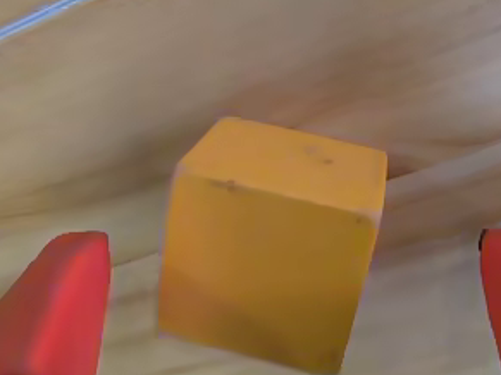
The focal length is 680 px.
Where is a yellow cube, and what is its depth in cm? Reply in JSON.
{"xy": [274, 209], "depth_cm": 12.2}
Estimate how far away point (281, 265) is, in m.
0.127
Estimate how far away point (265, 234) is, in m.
0.125
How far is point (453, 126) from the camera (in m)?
0.155
